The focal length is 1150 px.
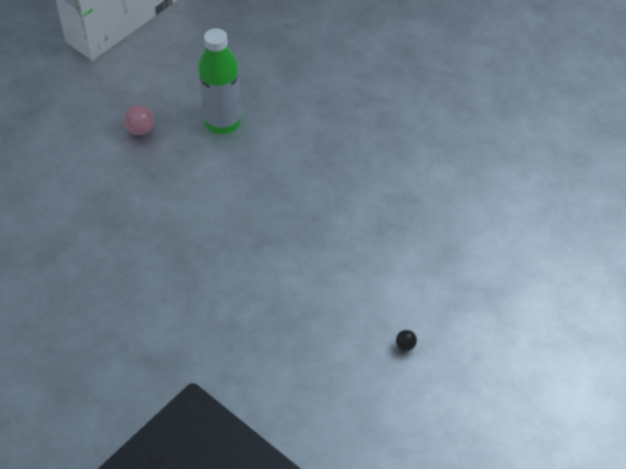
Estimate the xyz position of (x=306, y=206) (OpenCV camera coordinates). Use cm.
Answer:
(-0.9, -3.8, 158.4)

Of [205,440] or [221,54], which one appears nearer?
[205,440]

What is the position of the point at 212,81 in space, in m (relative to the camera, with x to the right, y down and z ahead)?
(-0.137, -0.210, 1.577)

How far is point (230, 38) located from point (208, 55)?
23.3 centimetres

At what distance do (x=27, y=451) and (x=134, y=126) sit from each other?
1.628 feet

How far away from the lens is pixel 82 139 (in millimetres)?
1655

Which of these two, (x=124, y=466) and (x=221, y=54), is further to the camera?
(x=221, y=54)

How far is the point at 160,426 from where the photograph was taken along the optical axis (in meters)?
1.370

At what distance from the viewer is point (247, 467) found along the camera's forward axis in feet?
4.393

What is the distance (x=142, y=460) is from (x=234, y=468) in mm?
108

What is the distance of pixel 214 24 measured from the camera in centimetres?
179.8

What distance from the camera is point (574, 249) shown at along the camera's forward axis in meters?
1.543

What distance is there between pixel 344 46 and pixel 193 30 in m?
0.237

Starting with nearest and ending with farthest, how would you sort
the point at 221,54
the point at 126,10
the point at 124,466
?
the point at 124,466 → the point at 221,54 → the point at 126,10

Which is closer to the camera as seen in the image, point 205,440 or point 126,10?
point 205,440

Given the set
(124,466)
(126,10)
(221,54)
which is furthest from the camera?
(126,10)

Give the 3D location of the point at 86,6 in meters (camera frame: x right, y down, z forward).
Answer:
(-0.327, -0.330, 1.671)

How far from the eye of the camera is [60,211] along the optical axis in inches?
62.09

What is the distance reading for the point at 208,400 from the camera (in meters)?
1.391

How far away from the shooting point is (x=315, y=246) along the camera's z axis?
5.065 feet

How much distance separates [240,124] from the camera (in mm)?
1673

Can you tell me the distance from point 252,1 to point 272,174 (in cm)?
35.9

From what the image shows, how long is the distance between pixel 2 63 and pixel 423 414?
2.773ft
